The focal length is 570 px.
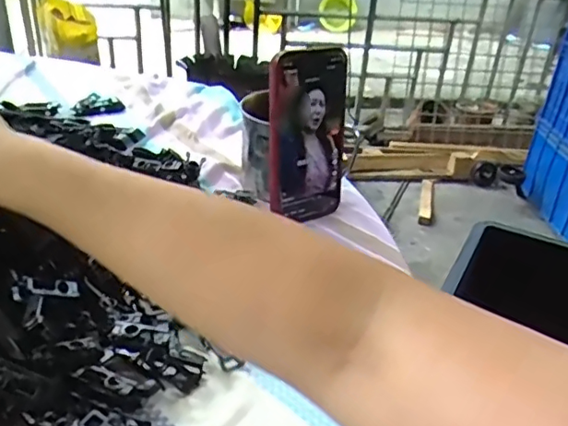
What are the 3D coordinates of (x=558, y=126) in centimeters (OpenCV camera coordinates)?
(114.6, -36.0, 239.9)

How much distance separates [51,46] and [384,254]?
233.1 cm

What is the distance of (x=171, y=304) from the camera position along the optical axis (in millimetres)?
294

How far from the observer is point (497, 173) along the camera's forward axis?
2540mm

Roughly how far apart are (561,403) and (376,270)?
89 mm

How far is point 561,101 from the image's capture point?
237.1 cm

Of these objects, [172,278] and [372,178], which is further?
[372,178]

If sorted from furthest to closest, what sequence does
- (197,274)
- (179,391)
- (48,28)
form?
(48,28) > (179,391) > (197,274)

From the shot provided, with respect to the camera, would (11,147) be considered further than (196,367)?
No

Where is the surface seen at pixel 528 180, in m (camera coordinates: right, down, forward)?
(1.067, -0.143, 2.501)

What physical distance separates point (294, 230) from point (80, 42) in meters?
2.323

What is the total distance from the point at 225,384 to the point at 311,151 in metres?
0.244

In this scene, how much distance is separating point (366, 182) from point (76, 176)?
7.589 feet

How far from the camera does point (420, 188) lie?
2.578 metres

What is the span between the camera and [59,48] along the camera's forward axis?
92.68 inches

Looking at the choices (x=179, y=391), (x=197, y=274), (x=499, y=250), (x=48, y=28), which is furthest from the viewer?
(x=48, y=28)

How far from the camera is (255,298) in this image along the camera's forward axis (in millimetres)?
274

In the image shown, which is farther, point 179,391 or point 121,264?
point 179,391

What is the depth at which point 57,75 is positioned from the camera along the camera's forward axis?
84.8cm

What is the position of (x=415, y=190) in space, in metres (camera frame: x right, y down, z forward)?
(0.593, -0.102, 2.589)

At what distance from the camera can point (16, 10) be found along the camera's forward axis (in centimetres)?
240.3

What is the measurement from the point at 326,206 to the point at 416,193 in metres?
2.090

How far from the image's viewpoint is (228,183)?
0.612 metres
